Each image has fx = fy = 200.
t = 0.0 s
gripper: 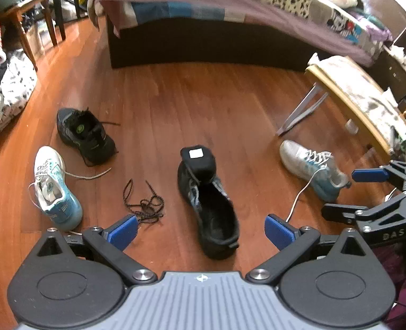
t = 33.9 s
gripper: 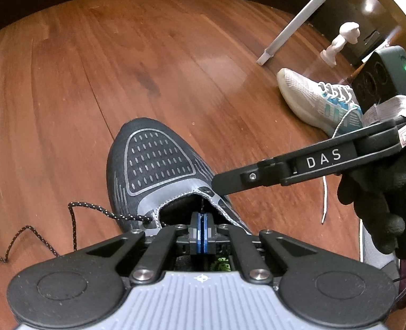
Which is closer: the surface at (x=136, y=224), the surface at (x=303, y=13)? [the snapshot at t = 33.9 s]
Comparing the surface at (x=136, y=224) with the surface at (x=303, y=13), the nearer to the camera is the surface at (x=136, y=224).
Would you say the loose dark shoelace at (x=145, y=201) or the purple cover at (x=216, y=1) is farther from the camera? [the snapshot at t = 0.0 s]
Seen from the camera, of the loose dark shoelace at (x=145, y=201) and the purple cover at (x=216, y=1) the further one is the purple cover.
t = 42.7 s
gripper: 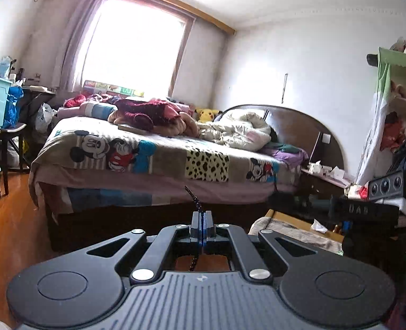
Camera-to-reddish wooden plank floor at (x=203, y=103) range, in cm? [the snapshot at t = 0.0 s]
From the lens, the reddish wooden plank floor at (x=203, y=103) is about 70.9 centimeters away.
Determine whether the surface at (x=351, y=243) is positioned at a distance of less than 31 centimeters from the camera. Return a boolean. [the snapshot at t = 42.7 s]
true
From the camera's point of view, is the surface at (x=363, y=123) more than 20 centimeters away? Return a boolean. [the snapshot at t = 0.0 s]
true
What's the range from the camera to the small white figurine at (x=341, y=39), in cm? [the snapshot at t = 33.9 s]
The distance from the camera to the small white figurine at (x=341, y=39) is 52.3 centimeters.
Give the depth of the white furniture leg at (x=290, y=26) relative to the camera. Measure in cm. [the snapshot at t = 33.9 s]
From the lens, the white furniture leg at (x=290, y=26) is about 28.2 centimeters away.
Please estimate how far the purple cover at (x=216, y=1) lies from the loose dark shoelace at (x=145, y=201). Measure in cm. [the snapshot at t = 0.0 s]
The real-world distance between the purple cover at (x=216, y=1) and the loose dark shoelace at (x=145, y=201) is approximately 78.7 centimeters.
